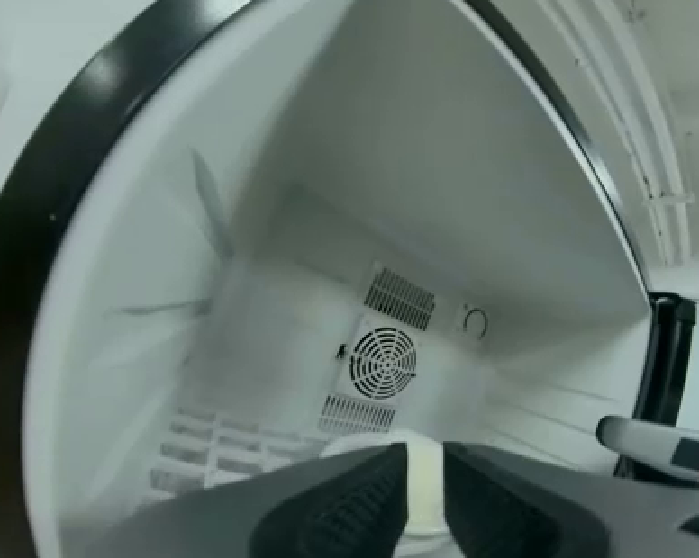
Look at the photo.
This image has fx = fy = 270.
Find the distance between the surface at 278,99 and the camera.
Options: 0.094 m | 0.196 m | 0.022 m | 0.045 m
Answer: 0.094 m
Find the distance between the surface at 433,83 and the camera.
Options: 0.075 m | 0.172 m | 0.114 m | 0.050 m
Answer: 0.114 m
Find the distance between the surface at 566,456 and the camera.
Options: 0.122 m | 0.191 m
Answer: 0.191 m
